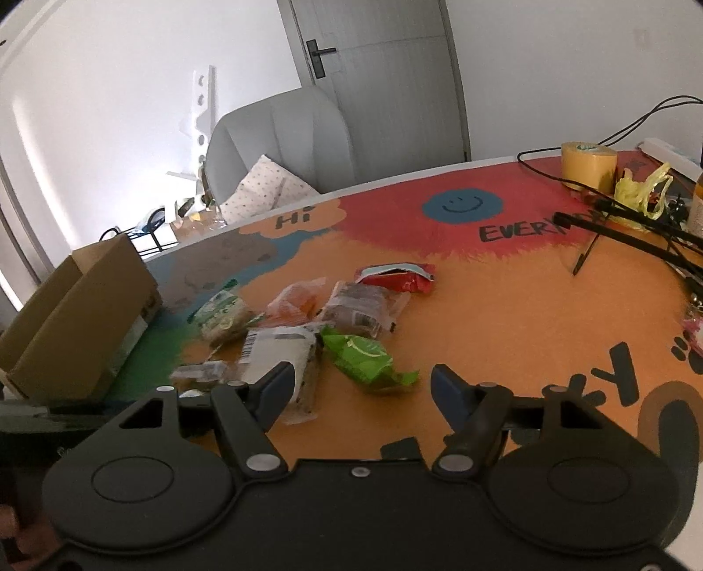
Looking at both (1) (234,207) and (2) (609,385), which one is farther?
(1) (234,207)

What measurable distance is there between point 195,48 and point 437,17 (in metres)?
1.335

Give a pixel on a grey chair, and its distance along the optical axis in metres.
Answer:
(281,145), 0.950 metres

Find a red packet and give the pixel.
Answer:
(396, 277)

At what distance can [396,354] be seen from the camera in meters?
0.217

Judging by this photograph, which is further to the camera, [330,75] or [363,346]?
[330,75]

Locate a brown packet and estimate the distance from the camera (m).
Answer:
(360, 308), 0.225 m

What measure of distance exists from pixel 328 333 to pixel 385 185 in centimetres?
30.2

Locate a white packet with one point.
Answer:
(281, 356)

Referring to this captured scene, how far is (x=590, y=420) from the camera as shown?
0.064 m

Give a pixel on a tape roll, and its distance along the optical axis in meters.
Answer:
[589, 165], 0.300 meters

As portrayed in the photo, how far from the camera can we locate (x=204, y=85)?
1.395 m

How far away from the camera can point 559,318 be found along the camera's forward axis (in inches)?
7.97

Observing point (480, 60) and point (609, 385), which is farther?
point (480, 60)

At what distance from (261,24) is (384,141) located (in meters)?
0.998

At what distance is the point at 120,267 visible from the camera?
0.272 m

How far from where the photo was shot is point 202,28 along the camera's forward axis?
120.6 centimetres

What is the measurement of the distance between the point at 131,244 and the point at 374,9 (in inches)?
69.51

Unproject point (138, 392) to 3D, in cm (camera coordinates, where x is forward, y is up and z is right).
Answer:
(23.9, -9.3, -20.2)

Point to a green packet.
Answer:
(360, 356)

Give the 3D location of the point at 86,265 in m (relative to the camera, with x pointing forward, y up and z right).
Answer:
(0.322, 0.033, -0.362)

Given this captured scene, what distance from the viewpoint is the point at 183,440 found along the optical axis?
5.8 cm

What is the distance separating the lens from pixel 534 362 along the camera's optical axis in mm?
183
